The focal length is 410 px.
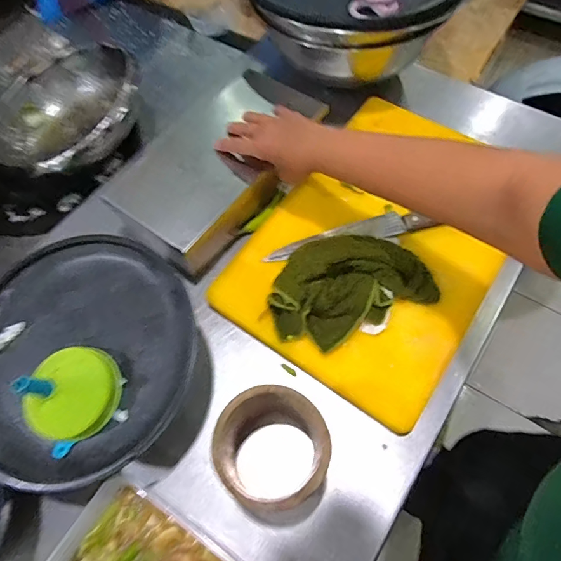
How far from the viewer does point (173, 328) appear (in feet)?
1.345

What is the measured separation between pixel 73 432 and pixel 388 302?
0.360m

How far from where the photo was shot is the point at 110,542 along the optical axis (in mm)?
402

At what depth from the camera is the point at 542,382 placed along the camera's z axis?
4.316 ft

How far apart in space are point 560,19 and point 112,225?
249.7 centimetres

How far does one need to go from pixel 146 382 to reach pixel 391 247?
0.333 metres

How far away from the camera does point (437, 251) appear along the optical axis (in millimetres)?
543

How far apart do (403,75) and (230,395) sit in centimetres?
63.2

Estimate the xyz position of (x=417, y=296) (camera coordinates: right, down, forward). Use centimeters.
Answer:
(17.2, 2.0, 51.0)

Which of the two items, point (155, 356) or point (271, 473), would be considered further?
point (271, 473)

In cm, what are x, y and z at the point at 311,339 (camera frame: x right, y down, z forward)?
(3.7, 7.1, 49.5)

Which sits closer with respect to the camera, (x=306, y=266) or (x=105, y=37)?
(x=306, y=266)

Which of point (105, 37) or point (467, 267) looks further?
point (105, 37)

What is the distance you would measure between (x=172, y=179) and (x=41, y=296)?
0.218m

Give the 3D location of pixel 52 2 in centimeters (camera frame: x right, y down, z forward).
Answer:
(-53.9, -65.6, 96.4)

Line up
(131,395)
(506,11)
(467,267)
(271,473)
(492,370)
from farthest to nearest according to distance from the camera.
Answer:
1. (492,370)
2. (506,11)
3. (467,267)
4. (271,473)
5. (131,395)

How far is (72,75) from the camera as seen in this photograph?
789 millimetres

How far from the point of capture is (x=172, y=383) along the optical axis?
0.396 m

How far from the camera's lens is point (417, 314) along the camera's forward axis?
1.656 feet

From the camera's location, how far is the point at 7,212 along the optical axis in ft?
2.382

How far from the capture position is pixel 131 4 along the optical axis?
1.009 metres

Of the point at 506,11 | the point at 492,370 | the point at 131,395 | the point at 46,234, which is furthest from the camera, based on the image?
the point at 492,370

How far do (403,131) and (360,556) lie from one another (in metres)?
0.604
